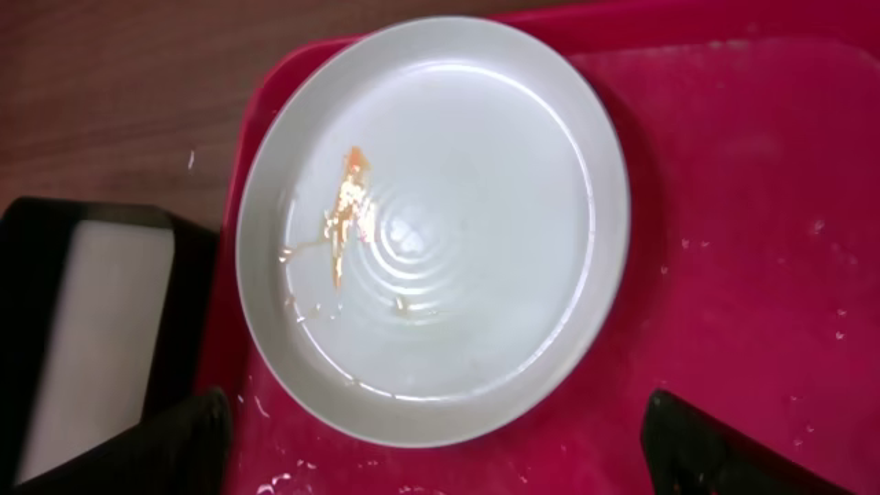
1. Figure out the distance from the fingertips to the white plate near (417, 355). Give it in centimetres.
10.3 cm
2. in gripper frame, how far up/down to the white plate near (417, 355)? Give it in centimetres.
5.4 cm down
